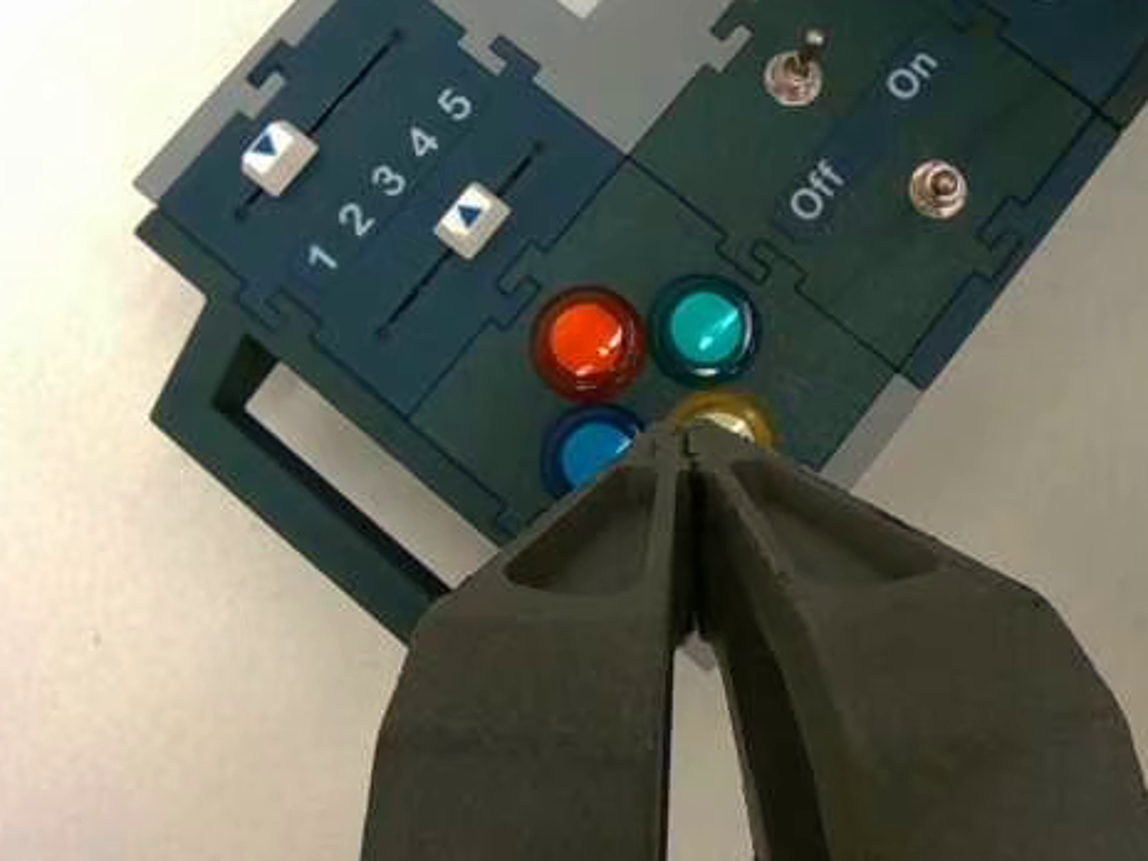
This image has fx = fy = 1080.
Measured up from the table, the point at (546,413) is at 3.4 inches.
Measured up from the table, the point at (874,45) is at 3.4 inches.
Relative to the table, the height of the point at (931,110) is 3.4 inches.
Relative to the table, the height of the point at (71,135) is 0.0 inches.
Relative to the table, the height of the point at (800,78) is 3.4 inches.
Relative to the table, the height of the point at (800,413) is 3.4 inches.
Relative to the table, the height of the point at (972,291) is 3.4 inches.
